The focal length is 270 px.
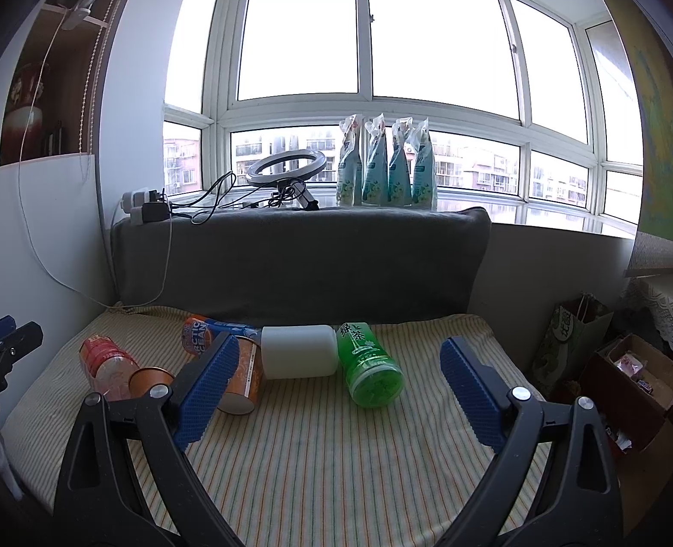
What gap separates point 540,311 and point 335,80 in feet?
4.032

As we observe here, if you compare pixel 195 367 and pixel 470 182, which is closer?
pixel 195 367

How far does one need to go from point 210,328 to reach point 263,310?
0.160 m

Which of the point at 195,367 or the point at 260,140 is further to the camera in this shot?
the point at 260,140

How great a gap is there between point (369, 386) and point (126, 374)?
0.316 m

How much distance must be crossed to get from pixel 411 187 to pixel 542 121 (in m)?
1.236

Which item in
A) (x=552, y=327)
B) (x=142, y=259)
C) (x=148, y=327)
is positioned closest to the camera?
(x=148, y=327)

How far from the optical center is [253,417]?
0.902ft

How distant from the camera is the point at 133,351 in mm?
354

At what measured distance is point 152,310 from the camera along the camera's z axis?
0.482 metres

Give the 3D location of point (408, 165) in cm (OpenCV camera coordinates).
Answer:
(18.0, -26.8, 60.1)

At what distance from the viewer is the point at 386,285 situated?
493 mm

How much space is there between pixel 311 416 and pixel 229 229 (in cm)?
34.7

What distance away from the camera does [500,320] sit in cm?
52.9

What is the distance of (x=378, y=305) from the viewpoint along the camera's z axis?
0.507m

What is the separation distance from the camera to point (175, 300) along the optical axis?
0.494 metres

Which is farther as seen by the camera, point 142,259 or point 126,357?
point 142,259

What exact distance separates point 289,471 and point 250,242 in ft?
1.233

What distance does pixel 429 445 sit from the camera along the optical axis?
229mm

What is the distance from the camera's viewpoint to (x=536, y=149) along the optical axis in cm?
102.1

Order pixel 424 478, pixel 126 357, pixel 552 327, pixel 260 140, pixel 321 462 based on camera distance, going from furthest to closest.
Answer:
1. pixel 260 140
2. pixel 552 327
3. pixel 126 357
4. pixel 321 462
5. pixel 424 478

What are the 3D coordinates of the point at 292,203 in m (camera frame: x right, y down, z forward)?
(-0.092, -0.145, 0.527)

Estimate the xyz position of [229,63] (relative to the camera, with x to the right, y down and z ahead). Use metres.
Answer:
(-0.535, -1.033, 0.921)
